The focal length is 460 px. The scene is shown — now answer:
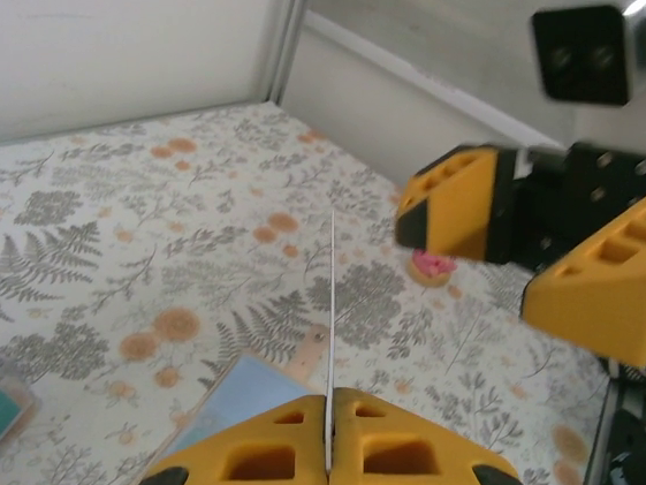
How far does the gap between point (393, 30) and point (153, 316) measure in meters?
0.649

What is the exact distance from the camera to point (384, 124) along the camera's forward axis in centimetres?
87.0

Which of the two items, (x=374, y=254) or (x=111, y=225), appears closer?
(x=111, y=225)

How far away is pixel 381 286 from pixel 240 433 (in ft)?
1.607

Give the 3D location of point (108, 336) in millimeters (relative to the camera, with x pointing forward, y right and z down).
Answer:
(387, -185, 82)

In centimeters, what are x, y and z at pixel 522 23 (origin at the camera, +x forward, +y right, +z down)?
(67.7, 29.8, -32.7)

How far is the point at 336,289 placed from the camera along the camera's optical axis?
525mm

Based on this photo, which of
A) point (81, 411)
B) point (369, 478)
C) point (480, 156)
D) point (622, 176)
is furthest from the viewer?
point (81, 411)

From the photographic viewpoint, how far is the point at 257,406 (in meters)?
0.365

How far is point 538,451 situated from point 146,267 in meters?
0.429

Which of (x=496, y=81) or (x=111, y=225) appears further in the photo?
(x=496, y=81)

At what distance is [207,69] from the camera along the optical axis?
31.67 inches

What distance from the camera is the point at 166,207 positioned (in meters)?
0.540

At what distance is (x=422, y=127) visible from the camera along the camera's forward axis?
0.827 metres

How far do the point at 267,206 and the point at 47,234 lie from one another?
259 mm

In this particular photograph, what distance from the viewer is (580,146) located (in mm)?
199

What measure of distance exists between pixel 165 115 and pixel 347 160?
12.12 inches

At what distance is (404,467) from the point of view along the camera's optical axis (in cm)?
7.1

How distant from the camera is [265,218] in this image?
58.7 cm

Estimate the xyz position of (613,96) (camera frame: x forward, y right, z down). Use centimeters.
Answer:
(17.9, 11.5, -5.8)

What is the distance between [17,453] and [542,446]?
0.451m

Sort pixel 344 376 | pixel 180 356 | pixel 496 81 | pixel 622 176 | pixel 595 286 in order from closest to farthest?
pixel 595 286 → pixel 622 176 → pixel 180 356 → pixel 344 376 → pixel 496 81

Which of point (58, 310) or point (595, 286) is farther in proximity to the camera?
point (58, 310)
